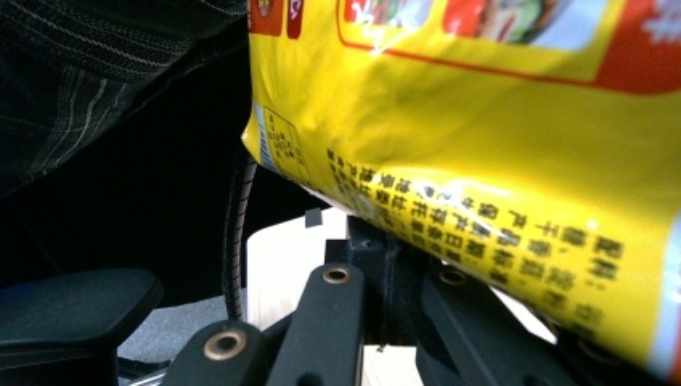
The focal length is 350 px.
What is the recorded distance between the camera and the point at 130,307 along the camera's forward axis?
0.272 m

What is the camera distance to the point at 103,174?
2.513 ft

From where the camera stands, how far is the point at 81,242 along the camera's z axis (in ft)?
2.714

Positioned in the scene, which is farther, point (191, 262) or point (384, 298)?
point (191, 262)

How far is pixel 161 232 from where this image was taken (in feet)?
2.861

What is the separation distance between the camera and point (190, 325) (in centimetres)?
128.4

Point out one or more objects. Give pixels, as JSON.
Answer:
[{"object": "bag", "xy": [482, 145]}]

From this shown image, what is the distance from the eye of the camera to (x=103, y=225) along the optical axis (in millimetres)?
824

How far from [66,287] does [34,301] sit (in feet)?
0.072

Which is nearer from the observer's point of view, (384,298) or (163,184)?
(384,298)

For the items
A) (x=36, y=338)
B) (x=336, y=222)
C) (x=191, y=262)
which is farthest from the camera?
(x=191, y=262)

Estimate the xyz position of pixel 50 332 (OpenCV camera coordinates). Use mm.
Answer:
(-210, 101, 251)

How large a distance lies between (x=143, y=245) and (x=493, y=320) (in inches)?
38.33

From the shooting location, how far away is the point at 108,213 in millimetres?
812

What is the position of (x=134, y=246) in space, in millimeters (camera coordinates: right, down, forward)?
(-517, 136, 871)

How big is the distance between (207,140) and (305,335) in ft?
2.612

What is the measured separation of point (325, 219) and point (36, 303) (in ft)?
0.936

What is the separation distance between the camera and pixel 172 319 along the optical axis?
1339mm
